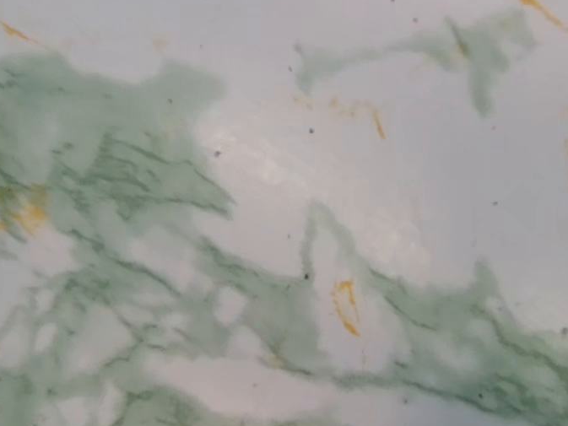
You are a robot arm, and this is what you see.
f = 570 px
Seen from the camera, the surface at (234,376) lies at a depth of 134 millimeters.
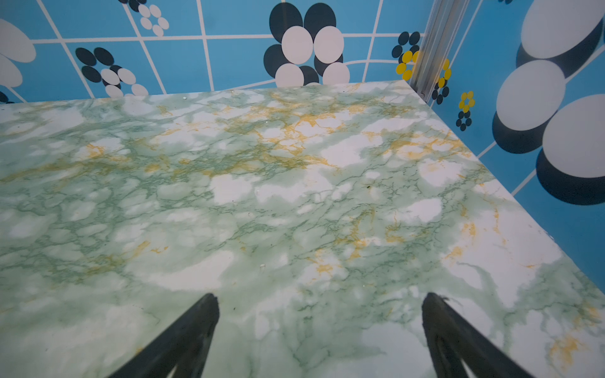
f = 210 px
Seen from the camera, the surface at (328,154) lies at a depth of 267 millimeters.
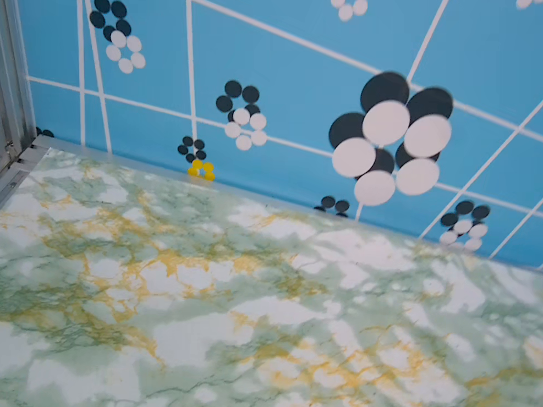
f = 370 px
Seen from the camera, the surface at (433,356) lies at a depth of 388 millimeters.
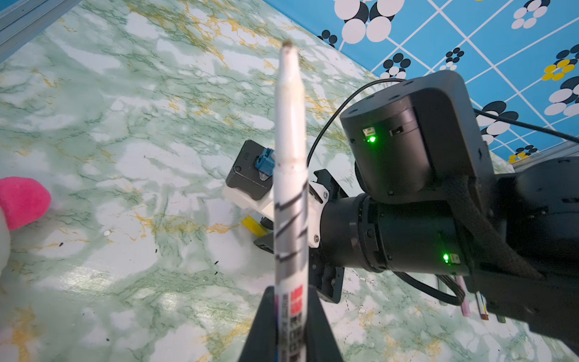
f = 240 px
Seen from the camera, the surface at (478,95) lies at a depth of 637 millimeters.
